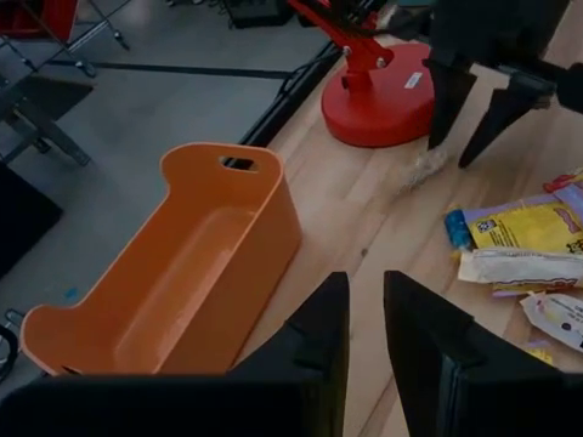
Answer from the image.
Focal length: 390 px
Query: what is distance between the surface at column 411, row 47 and the surface at column 18, row 129
Tell me briefly.
Result: Somewhere around 283.7 centimetres.
Query: what is distance between the surface at column 349, row 152 and the surface at column 78, row 169
Tell me briefly.
Result: Somewhere around 246.8 centimetres.
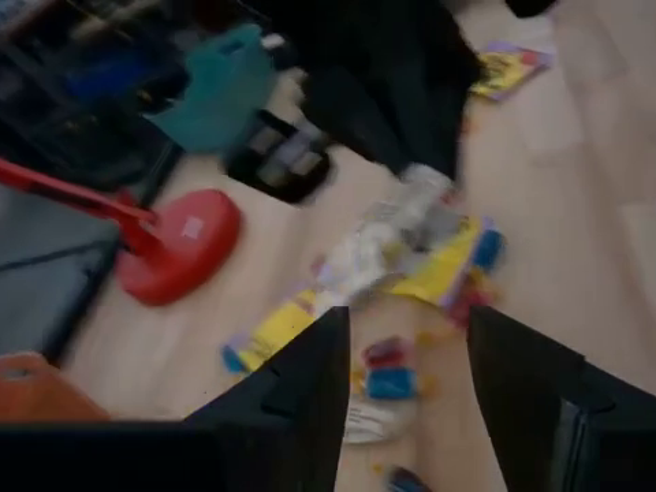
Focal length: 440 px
Query: what is distance between the surface at column 201, row 381 and the surface at column 304, row 356
Tell me briefly.
Result: Somewhere around 31.7 centimetres.
Query: what is distance between the surface at column 299, row 135 and the surface at column 172, row 268
Tell me briefly.
Result: Somewhere around 27.5 centimetres.
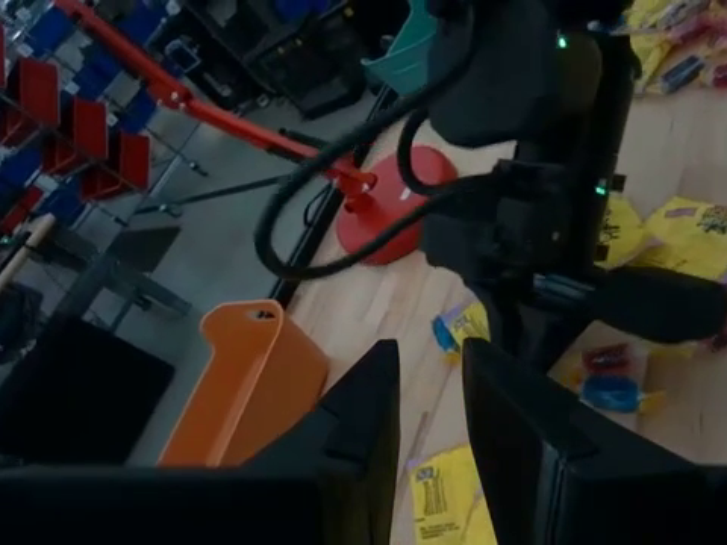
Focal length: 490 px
Query: what is distance between the surface at column 253, row 292 and the surface at column 259, row 105
Tell me briefly.
Result: Somewhere around 213.4 centimetres.
Query: what is distance between the surface at column 464, row 235 and the surface at column 8, row 179
Tell me briefly.
Result: Somewhere around 444.4 centimetres.
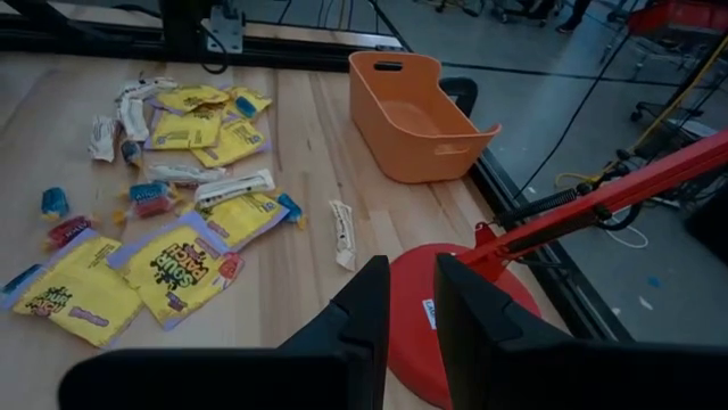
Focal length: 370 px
Query: what is distance between the surface at column 342, row 37 and the surface at column 611, row 280
Tell me briefly.
Result: Somewhere around 152.9 centimetres.
Query: what is distance between the surface at column 63, row 31 and the surface at column 121, row 310
Tell me briefly.
Result: Somewhere around 44.8 centimetres.
